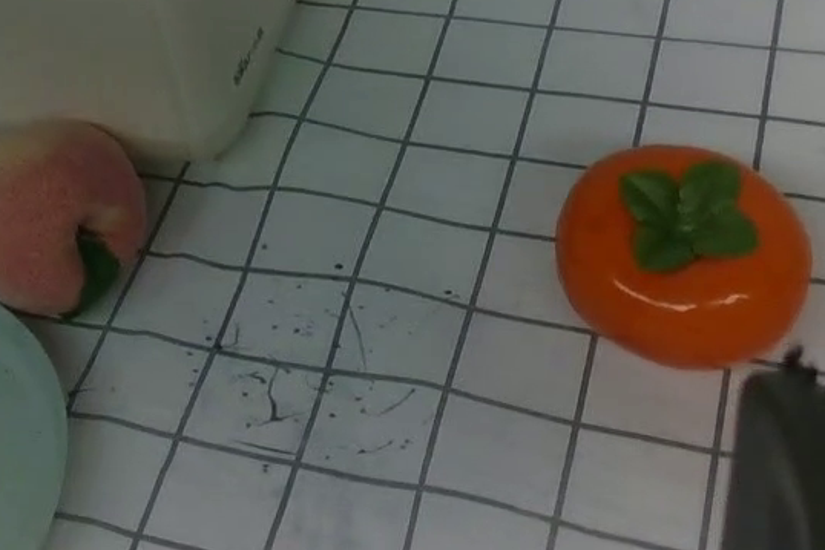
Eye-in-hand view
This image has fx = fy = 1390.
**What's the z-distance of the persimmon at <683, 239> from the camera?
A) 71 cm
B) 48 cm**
B)

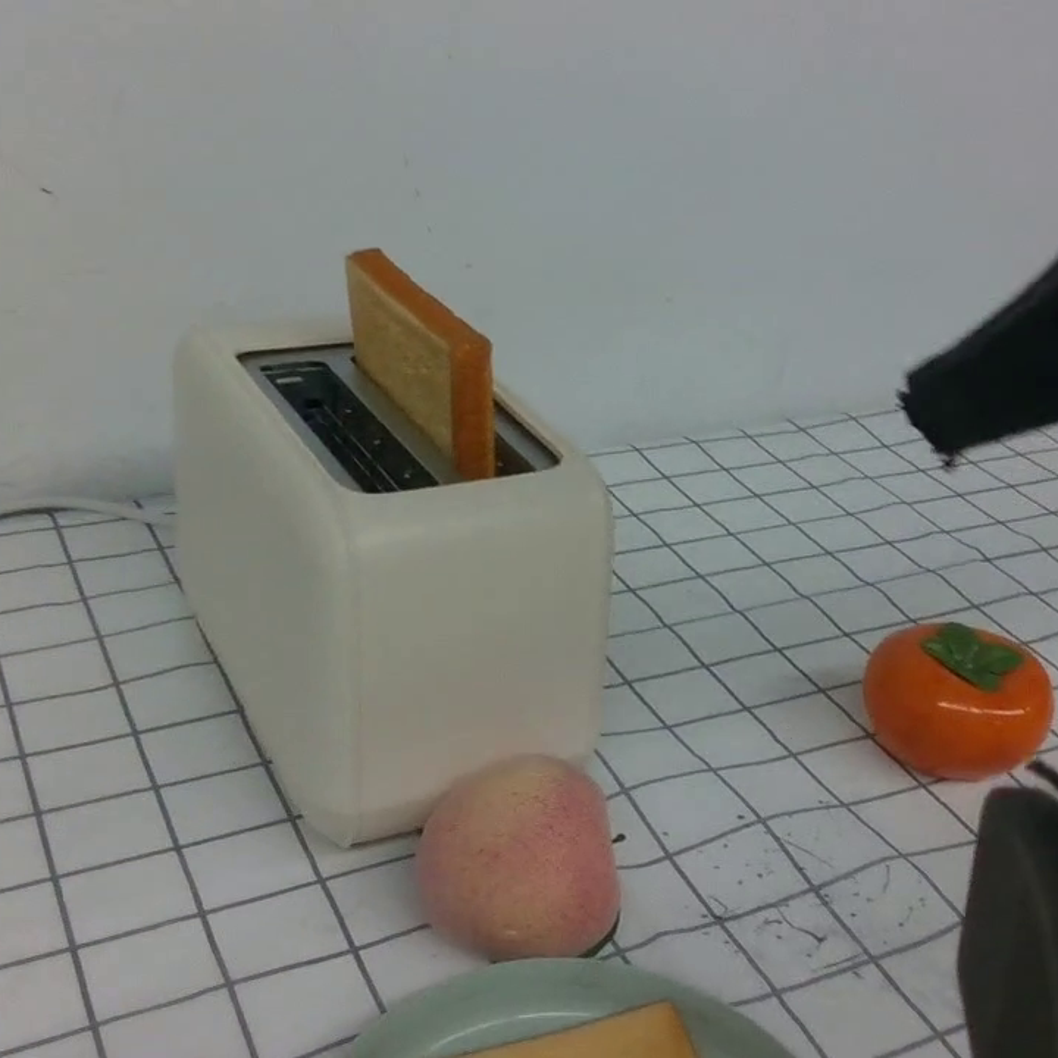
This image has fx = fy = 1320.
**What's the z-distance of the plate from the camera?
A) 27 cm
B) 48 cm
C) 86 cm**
B)

